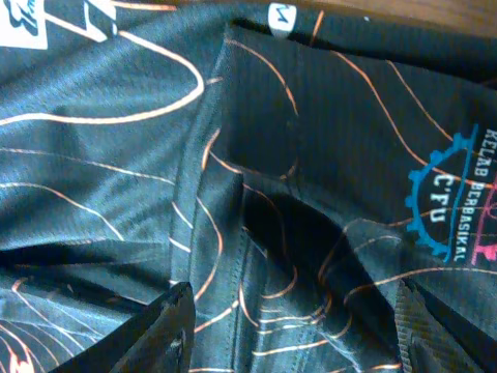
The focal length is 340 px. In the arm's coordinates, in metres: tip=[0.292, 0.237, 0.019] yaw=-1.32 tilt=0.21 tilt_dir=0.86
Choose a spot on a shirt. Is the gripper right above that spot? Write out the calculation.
Shirt: at (307, 155)
Where the gripper would land: (302, 262)
Gap right in the image ~ 0.001 m
Gap up in the image ~ 0.039 m
Image right, in the arm's axes = (cos(yaw), sin(yaw)) = (cos(-1.32), sin(-1.32)) = (0.248, -0.969)
Image up, in the arm's axes = (-sin(yaw), cos(yaw)) = (0.969, 0.248)
Move = gap right * image right + gap up * image up = 0.001 * (0.248, -0.969) + 0.039 * (0.969, 0.248) = (0.038, 0.009) m
Goal = tip + move = (0.292, 0.237) + (0.038, 0.009) = (0.330, 0.246) m
Length of the move = sqrt(0.038**2 + 0.009**2) = 0.039 m
Lined up (within 0.02 m)? 0.039 >= 0.02, so no
